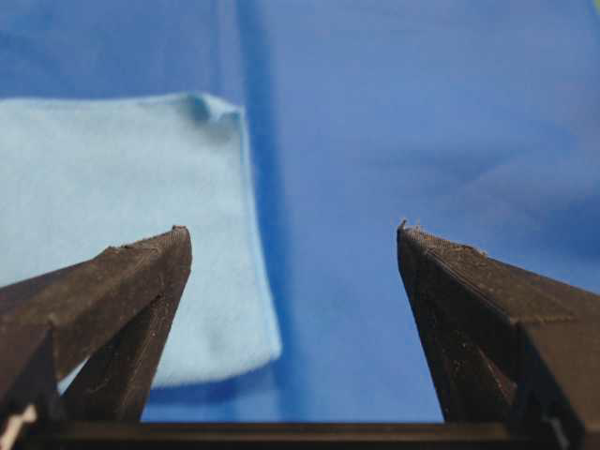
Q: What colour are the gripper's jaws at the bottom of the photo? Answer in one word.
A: Black
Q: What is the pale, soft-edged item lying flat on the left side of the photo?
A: A cloth or towel
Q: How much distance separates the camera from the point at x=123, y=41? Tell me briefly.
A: Close to 13.5 inches.
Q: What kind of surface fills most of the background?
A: A blue sheet or covering
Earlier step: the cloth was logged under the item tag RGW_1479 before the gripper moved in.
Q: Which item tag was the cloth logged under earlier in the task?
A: The cloth was logged under the item tag RGW_1479.
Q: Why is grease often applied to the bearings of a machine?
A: Grease reduces friction and wear between the moving parts.
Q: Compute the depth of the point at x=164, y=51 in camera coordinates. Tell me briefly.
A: Around 13.6 inches.
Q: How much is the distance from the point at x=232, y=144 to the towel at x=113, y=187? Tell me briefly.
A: About 2.6 inches.
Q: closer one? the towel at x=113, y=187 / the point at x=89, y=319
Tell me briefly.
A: the point at x=89, y=319
